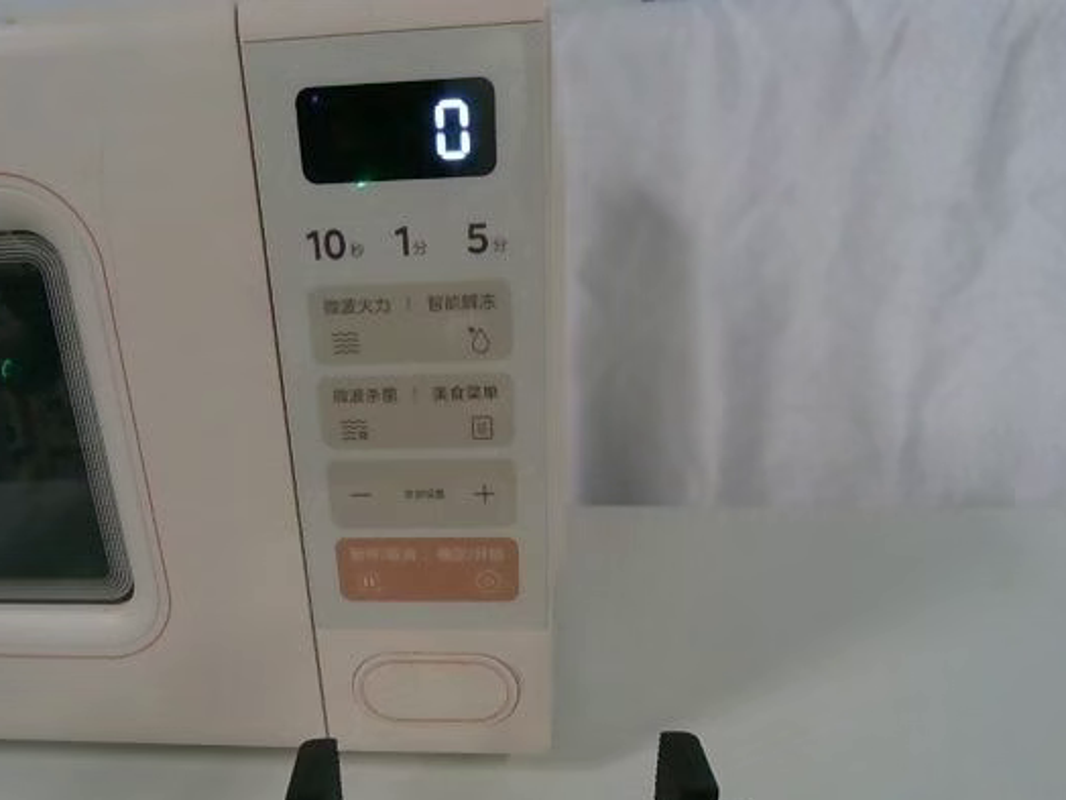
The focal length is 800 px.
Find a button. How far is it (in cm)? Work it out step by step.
Position in the image: (434, 687)
Opposite edges: (352, 687), (519, 691)
Apparent size = √((519 - 352)² + (691 - 687)²) = 167 px
Actual size ≈ 5.8 cm
Depth = focal length × actual size / apparent size = 800 × 5.8 / 167 = 27.8 cm
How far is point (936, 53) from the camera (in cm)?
47.5
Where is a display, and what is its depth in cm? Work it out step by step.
Position in the image: (397, 129)
Opposite edges: (299, 137), (494, 126)
Apparent size = √((494 - 299)² + (137 - 126)²) = 195 px
Actual size ≈ 5.2 cm
Depth = focal length × actual size / apparent size = 800 × 5.2 / 195 = 21.3 cm
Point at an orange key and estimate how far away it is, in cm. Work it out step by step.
Position in the image: (430, 568)
Opposite edges: (338, 569), (517, 569)
Apparent size = 517 - 338 = 179 px
Actual size ≈ 5.8 cm
Depth = focal length × actual size / apparent size = 800 × 5.8 / 179 = 25.9 cm
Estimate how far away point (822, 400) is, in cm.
55.8
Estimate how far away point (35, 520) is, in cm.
27.3
